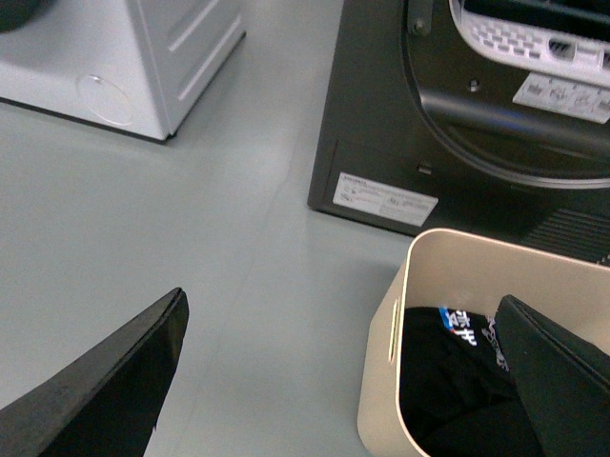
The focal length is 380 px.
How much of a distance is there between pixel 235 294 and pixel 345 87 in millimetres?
361

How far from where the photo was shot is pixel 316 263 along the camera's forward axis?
2.237ft

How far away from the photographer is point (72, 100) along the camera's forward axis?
2.432ft

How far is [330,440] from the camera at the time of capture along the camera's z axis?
0.52 m

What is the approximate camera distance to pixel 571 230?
0.59 m

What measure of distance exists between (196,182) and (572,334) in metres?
0.74

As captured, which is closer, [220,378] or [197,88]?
[220,378]

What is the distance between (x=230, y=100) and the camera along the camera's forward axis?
2.998ft

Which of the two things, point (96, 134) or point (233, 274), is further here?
point (96, 134)

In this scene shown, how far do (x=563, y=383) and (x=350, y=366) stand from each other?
21.01 inches

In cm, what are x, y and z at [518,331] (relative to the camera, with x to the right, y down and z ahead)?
(5.2, 2.4, 9.1)

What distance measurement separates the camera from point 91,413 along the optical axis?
6.2 cm

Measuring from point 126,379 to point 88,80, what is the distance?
30.73 inches

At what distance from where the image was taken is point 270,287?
2.108 ft

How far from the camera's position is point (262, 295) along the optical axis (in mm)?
633

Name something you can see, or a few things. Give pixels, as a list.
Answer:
- beige hamper (380,382)

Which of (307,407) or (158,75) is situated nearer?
(307,407)

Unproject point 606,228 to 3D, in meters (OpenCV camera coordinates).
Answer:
(0.455, -0.009, 0.567)
